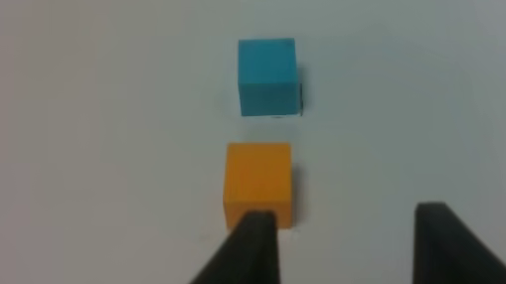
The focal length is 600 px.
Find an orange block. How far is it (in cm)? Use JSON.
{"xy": [259, 184], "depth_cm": 35.4}
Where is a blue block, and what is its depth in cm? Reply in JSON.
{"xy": [267, 75], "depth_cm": 40.3}
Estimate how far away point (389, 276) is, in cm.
35.8
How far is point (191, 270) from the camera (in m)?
0.357
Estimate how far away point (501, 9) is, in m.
0.509
